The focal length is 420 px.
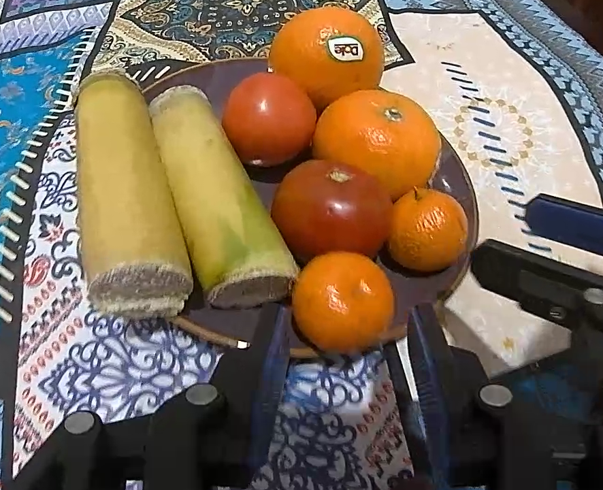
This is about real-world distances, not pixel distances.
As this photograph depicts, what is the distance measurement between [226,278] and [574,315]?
0.110 metres

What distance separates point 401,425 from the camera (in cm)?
15.8

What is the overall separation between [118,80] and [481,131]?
214 mm

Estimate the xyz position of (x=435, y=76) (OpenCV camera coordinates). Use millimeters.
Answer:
(92, -117, 264)

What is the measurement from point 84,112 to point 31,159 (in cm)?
7.0

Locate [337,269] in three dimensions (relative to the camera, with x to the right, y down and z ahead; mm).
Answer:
(12, 8, 137)

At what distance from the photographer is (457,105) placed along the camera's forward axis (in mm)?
250

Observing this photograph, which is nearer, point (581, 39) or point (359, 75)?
point (359, 75)

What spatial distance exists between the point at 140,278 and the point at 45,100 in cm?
20.4

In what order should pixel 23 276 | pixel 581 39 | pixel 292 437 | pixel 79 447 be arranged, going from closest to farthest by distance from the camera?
pixel 79 447 < pixel 292 437 < pixel 23 276 < pixel 581 39

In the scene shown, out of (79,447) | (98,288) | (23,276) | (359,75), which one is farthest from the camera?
(359,75)

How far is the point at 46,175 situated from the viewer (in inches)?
7.60

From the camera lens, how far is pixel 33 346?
15.4 cm

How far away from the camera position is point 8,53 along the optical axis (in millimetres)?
273

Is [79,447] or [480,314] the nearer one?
[79,447]

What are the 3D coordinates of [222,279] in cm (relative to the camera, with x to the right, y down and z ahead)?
(-2.7, 1.2, 14.1)

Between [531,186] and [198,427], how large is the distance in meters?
0.232

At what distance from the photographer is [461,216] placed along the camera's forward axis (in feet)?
0.574

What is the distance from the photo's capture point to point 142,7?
29.5 centimetres

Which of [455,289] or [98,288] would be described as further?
[455,289]

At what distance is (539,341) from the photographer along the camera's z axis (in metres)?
0.181

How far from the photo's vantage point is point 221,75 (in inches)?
9.33

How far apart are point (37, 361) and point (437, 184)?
0.716 feet
